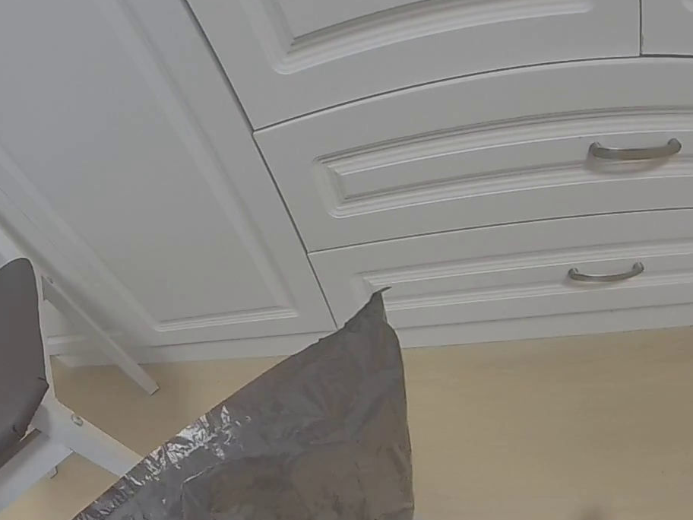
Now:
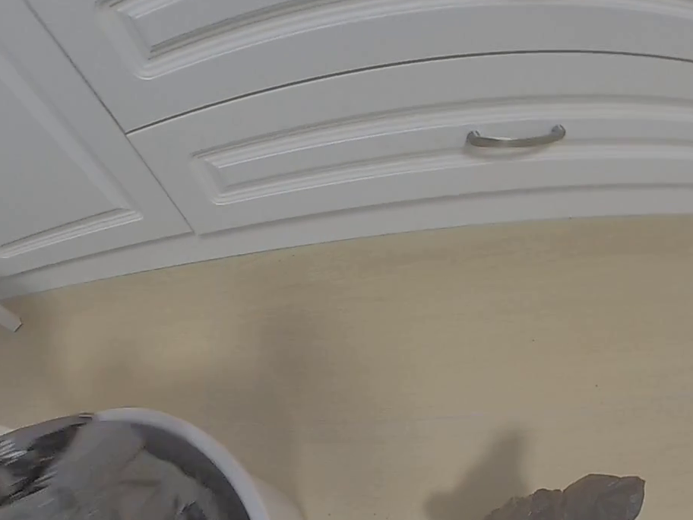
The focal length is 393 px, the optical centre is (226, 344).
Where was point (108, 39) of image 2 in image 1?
[314, 186]
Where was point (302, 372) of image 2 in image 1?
[424, 454]
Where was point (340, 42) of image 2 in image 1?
[484, 206]
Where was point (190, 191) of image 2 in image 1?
[345, 299]
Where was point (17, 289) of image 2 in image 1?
[162, 357]
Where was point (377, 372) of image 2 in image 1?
[486, 457]
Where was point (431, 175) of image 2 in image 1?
[537, 300]
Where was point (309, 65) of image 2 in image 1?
[459, 220]
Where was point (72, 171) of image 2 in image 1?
[252, 274]
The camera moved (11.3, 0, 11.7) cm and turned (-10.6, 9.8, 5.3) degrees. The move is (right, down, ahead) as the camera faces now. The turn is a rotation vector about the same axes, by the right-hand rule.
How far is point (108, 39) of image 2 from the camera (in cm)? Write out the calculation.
Same point in image 1: (314, 186)
Lens distortion: too large to triangulate
Depth by eye ~ 28.3 cm
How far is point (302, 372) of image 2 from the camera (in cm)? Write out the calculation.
Same point in image 1: (424, 454)
Lens distortion: too large to triangulate
Depth by eye ~ 49.3 cm
